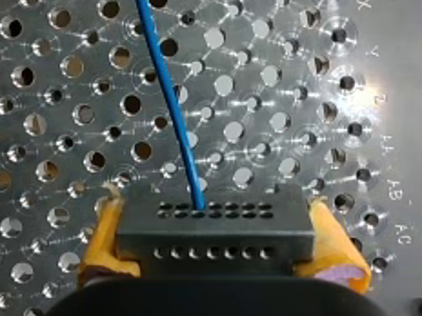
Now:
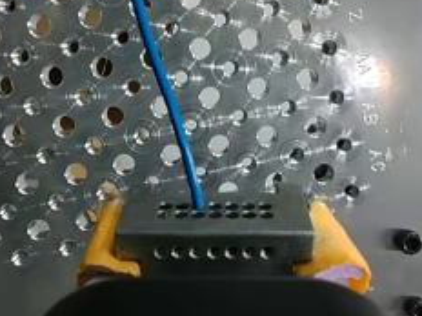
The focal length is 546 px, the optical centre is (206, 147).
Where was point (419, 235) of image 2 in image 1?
out of view
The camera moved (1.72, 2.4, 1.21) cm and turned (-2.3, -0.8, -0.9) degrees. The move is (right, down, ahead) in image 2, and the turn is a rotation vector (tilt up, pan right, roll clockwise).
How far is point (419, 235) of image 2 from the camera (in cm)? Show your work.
Same point in image 1: out of view, so can't triangulate
Depth ≈ 22.8 cm
